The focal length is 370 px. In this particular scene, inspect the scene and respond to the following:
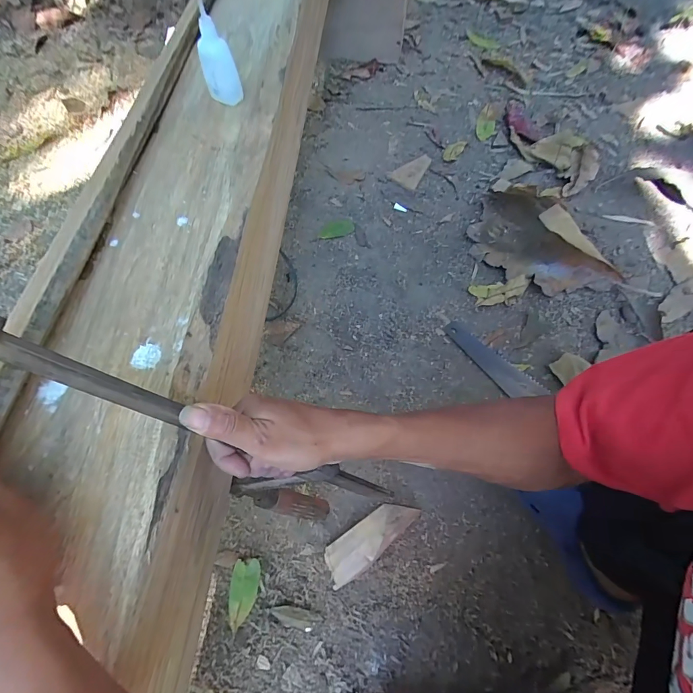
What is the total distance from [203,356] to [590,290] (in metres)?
0.78

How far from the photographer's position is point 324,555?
1.872 ft

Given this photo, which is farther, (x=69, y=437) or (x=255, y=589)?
(x=255, y=589)

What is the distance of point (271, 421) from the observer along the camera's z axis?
0.28 metres

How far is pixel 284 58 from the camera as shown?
491mm

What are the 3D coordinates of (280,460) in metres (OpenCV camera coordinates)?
(-0.049, 0.085, 0.279)

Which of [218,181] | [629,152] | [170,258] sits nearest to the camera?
[170,258]

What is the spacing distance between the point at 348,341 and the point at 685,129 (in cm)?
109.0

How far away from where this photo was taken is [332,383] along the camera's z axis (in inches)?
27.72

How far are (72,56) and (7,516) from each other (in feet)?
5.32

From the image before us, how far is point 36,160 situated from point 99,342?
104.7 centimetres

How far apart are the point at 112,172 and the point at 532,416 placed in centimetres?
44.7

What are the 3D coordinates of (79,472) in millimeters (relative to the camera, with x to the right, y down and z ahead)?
(-187, 88, 262)

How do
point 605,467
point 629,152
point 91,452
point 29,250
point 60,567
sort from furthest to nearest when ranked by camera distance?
point 629,152 > point 29,250 > point 605,467 > point 91,452 > point 60,567

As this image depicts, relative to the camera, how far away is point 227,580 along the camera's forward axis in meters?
0.56

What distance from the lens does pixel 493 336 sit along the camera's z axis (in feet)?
2.44

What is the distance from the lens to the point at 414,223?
881 mm

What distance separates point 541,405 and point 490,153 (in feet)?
2.82

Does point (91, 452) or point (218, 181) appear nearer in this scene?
point (91, 452)

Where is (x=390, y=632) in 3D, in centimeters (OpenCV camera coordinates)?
(6.3, 40.5, 53.1)

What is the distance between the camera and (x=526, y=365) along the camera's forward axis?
28.05 inches

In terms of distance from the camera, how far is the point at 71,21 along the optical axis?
1.32 meters

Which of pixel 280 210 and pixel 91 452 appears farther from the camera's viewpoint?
pixel 280 210
